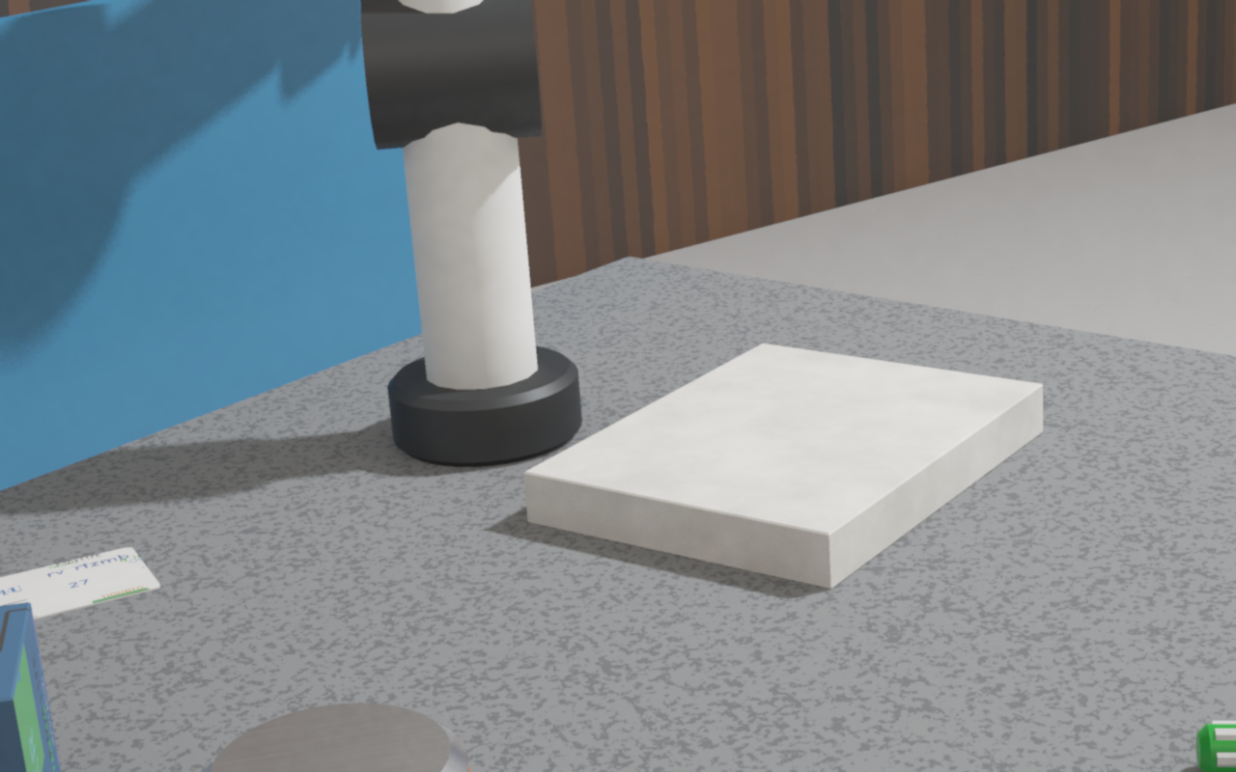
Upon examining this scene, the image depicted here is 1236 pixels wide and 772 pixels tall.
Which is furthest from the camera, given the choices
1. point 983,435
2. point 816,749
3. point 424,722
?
point 983,435

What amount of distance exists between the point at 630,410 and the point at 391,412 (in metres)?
0.127

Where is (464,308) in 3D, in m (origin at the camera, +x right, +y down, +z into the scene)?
(-0.075, -0.038, 1.014)

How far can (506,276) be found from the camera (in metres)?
1.016

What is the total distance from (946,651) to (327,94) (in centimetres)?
65.3

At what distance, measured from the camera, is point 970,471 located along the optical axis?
952 mm

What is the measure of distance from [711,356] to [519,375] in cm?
16.3

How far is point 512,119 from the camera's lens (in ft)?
3.232

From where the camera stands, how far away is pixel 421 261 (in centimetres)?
101.9

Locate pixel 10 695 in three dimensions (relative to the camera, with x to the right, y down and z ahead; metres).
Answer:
(-0.182, 0.093, 0.622)

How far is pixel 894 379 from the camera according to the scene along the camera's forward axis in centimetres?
102.5

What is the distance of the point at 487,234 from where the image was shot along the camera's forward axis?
1004 mm

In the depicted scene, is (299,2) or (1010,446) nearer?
(1010,446)

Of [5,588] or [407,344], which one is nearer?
[5,588]

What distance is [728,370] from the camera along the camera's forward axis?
105.7 centimetres

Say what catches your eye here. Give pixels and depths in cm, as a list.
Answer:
- box (787,461): 93.0 cm

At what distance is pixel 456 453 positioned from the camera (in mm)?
1018

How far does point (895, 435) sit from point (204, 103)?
0.502m
